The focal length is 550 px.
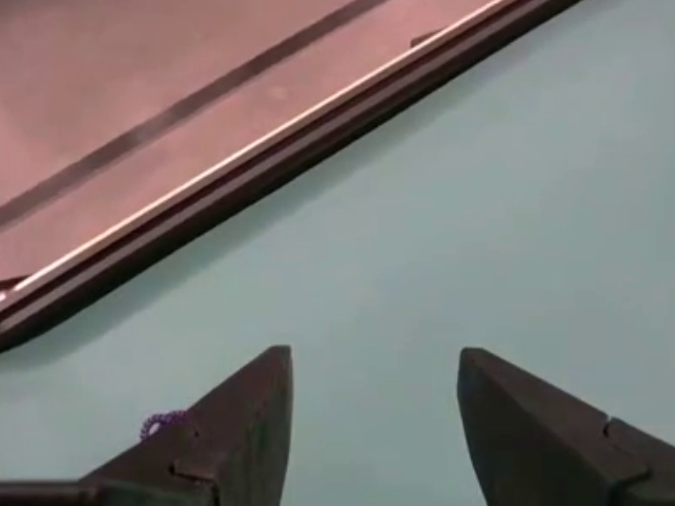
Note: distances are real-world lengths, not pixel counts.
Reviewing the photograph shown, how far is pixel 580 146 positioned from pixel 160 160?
1.363 m

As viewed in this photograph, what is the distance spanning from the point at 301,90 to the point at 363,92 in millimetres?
1274

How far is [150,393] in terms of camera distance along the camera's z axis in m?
0.253

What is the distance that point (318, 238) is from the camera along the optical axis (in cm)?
28.7

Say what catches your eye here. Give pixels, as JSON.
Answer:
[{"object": "dark blue cable", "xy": [169, 420]}]

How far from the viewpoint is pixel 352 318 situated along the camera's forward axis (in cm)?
26.0

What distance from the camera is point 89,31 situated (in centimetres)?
185.9

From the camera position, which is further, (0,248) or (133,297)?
(0,248)

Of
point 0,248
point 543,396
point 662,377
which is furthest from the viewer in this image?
point 0,248

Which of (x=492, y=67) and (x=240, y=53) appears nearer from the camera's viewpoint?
(x=492, y=67)

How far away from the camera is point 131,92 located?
1.666 metres

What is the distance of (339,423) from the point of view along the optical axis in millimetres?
234

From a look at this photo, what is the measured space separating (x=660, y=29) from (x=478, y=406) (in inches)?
12.97

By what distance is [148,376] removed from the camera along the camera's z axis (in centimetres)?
25.8

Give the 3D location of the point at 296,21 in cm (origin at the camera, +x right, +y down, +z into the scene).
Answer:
(-12.6, -70.9, 170.6)

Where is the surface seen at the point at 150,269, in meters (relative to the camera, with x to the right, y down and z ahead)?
(-0.100, 0.009, 0.291)

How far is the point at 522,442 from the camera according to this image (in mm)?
78

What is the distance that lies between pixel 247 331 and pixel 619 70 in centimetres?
25.4
